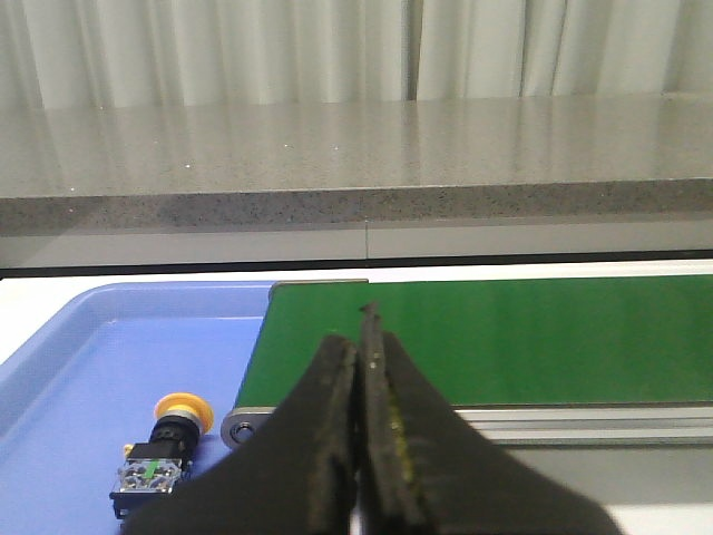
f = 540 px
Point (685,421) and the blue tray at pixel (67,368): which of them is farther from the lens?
The blue tray at pixel (67,368), by depth.

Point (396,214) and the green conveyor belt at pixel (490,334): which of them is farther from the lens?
Point (396,214), by depth.

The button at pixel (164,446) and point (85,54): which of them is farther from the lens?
Point (85,54), by depth.

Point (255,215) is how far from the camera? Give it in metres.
Looks like 0.601 metres.

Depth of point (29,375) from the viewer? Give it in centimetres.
The depth is 42.0 centimetres.

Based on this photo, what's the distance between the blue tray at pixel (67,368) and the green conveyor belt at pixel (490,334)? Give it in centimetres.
Around 34.5 centimetres.

